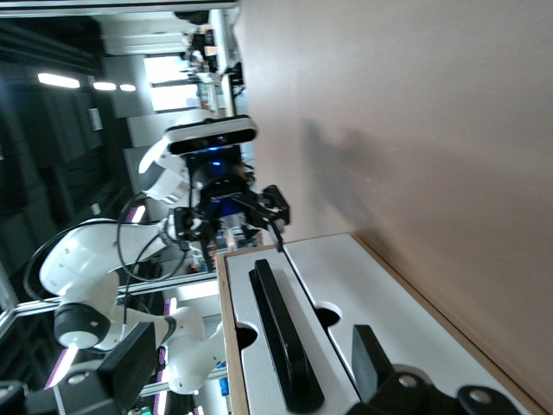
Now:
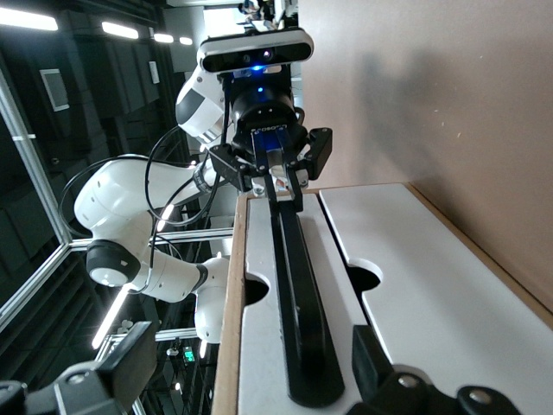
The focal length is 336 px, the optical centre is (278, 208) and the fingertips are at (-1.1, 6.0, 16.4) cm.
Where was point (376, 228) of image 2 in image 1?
[332, 274]
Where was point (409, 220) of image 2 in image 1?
[357, 266]
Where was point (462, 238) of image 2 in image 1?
[397, 276]
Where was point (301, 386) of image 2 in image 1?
[295, 401]
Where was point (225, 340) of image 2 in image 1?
[232, 377]
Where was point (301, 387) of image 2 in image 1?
[295, 402]
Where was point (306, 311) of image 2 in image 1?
[292, 346]
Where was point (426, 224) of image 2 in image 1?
[370, 268]
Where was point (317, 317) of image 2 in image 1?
[300, 349]
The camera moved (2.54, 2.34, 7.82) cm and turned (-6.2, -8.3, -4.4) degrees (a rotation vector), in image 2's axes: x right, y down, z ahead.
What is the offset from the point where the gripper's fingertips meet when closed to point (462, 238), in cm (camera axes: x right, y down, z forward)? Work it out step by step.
Same point in image 1: (397, 276)
Lens distortion: small, but the point shifts too little to triangulate reliably
Depth ~ 28.1 cm
Right of the camera ~ 15.6 cm
Down from the camera ~ 2.5 cm
From the fingertips = (right, down, depth) - fingertips = (15.6, 2.5, 28.1) - (-1.1, 6.0, 16.4) = (16.7, -3.5, 11.7) cm
Is that point where the fingertips would close? no
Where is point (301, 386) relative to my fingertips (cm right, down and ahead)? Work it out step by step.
Same point in image 1: (295, 401)
Lens distortion: small
Without the rotation = (295, 401) rotated by (6.2, 8.3, 4.4) degrees = (329, 360)
Disparity in x = 329 - 301 = 28 px
Pixels from centre = 329 - 278 = 51 px
Depth = (focal length * move right - pixels from centre * move ahead) / disparity = (336 * 2.54 - 51 * 7.82) / 28 = (853.44 - 398.82) / 28 = 454.62 / 28 = 16.2 cm
Right of the camera = (x - centre x) * depth / focal length = (301 - 278) * 16.2 / 336 = 1.1 cm
Down from the camera = (y - centre y) * depth / focal length = (386 - 208) * 16.2 / 336 = 8.6 cm
From the fingertips = (right, down, depth) - fingertips = (1.1, 8.6, 16.2) - (-1.1, 6.0, 16.4) = (2.2, 2.6, -0.2) cm
Is that point where the fingertips would close? no
